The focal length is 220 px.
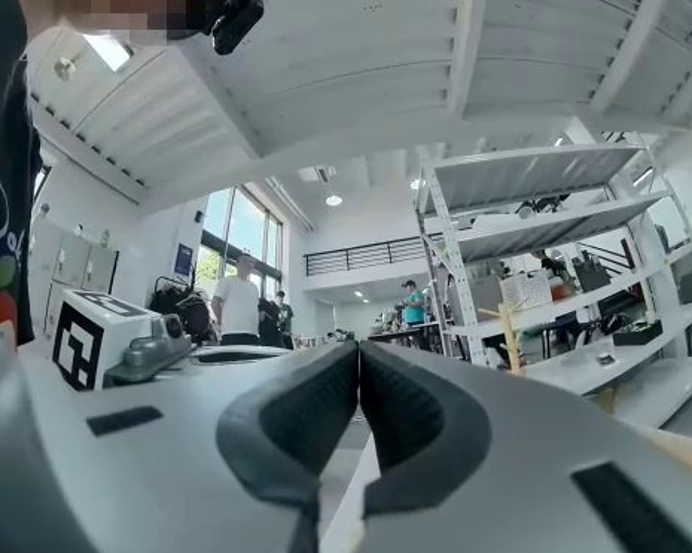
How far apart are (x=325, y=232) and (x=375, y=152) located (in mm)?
4338

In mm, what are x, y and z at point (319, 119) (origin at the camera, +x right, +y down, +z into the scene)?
(-263, -1412, 1722)

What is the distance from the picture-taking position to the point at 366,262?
227.32 inches

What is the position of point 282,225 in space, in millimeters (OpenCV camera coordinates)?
(-1859, -1441, 6237)

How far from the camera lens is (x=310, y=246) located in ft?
20.117

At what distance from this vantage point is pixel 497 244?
1.178m

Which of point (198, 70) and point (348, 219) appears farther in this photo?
point (348, 219)

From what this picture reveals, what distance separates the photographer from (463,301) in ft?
2.846

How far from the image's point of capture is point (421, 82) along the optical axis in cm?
138.1

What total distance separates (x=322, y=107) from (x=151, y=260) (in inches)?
112.96

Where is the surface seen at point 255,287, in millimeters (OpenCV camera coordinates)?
(-925, 131, 2247)

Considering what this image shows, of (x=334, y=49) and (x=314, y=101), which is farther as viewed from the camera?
(x=314, y=101)

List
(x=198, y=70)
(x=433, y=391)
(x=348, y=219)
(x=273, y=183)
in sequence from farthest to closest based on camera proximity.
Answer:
(x=348, y=219)
(x=273, y=183)
(x=198, y=70)
(x=433, y=391)

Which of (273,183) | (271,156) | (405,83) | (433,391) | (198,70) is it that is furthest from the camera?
(273,183)

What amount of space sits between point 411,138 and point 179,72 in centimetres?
201.9

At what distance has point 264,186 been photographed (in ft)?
17.200

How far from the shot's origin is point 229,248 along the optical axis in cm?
449.8

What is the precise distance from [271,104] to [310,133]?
0.471 meters

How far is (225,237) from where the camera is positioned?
4383 mm

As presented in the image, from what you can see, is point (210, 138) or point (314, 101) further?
point (210, 138)

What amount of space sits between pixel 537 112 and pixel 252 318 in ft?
11.602

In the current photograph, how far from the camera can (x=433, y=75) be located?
1301 millimetres

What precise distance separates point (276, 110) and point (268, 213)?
15.554ft
